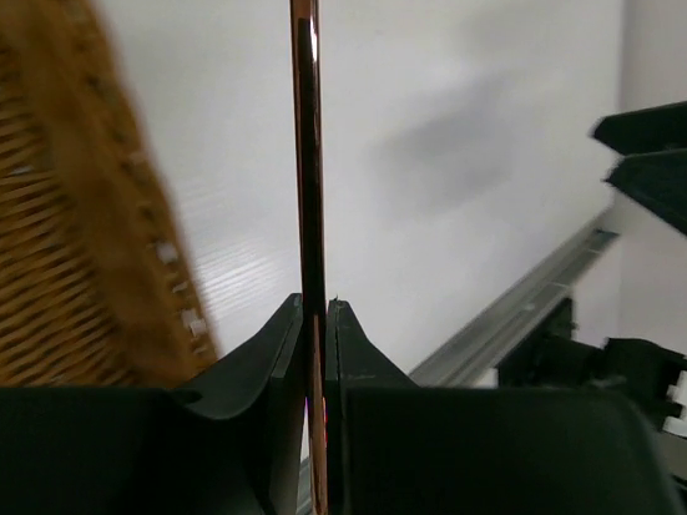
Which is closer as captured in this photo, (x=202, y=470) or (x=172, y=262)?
(x=202, y=470)

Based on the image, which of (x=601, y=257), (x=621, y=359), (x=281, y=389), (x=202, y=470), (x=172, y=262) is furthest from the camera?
(x=601, y=257)

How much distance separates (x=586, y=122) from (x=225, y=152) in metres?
0.504

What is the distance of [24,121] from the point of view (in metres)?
0.182

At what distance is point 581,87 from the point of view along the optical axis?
56.7 cm

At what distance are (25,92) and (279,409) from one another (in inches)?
6.44

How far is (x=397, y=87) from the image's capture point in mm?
341

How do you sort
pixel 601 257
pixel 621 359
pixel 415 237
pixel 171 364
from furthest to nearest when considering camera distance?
1. pixel 601 257
2. pixel 621 359
3. pixel 415 237
4. pixel 171 364

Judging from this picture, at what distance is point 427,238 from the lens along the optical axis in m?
0.399

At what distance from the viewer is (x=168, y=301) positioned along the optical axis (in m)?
0.183

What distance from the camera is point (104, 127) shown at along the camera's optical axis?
0.157 m

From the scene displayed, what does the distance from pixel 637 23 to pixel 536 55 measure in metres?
0.262

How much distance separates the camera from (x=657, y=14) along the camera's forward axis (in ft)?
1.996

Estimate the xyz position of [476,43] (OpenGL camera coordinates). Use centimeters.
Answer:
(10.9, 17.6, -40.0)

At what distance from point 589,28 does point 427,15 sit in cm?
31.2

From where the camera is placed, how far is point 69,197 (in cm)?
19.5

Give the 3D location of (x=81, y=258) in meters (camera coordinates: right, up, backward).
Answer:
(-0.110, -0.001, -0.203)

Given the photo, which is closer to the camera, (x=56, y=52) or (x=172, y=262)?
(x=56, y=52)

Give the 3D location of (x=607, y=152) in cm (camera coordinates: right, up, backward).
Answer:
(36.0, 14.3, -66.7)

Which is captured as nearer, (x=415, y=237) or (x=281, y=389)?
(x=281, y=389)

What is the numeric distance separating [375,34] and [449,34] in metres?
0.085

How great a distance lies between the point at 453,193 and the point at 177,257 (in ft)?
0.930

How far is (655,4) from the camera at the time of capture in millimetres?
607
